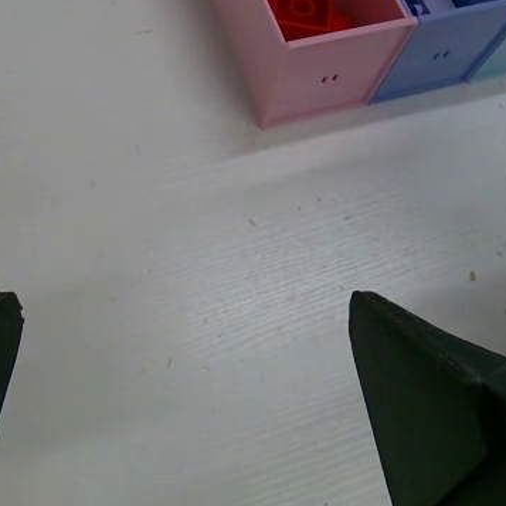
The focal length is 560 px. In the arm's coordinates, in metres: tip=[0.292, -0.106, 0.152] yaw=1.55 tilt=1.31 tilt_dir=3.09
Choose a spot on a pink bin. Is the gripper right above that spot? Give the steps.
Pink bin: at (313, 75)
Spot straight below the gripper: (169, 391)
Error right in the image: about 0.077 m
Error up in the image: about 0.163 m
Image right, in the arm's axes = (cos(yaw), sin(yaw)) = (cos(1.55), sin(1.55)) = (0.021, 1.000)
Image up, in the arm's axes = (-sin(yaw), cos(yaw)) = (-1.000, 0.021)
Move = error right * image right + error up * image up = 0.077 * (0.021, 1.000) + 0.163 * (-1.000, 0.021) = (-0.161, 0.080) m
Goal = tip + move = (0.292, -0.106) + (-0.161, 0.080) = (0.131, -0.026) m
Length of the move = sqrt((-0.161)^2 + 0.080^2) = 0.180 m
Lined up (within 0.02 m)? 0.180 >= 0.02, so no
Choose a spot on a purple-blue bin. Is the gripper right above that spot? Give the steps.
Purple-blue bin: at (451, 43)
Spot straight below the gripper: (169, 391)
Error right in the image: about 0.158 m
Error up in the image: about 0.187 m
Image right, in the arm's axes = (cos(yaw), sin(yaw)) = (cos(1.55), sin(1.55)) = (0.021, 1.000)
Image up, in the arm's axes = (-sin(yaw), cos(yaw)) = (-1.000, 0.021)
Move = error right * image right + error up * image up = 0.158 * (0.021, 1.000) + 0.187 * (-1.000, 0.021) = (-0.184, 0.162) m
Goal = tip + move = (0.292, -0.106) + (-0.184, 0.162) = (0.108, 0.056) m
Length of the move = sqrt((-0.184)^2 + 0.162^2) = 0.245 m
Lined up (within 0.02 m)? 0.245 >= 0.02, so no
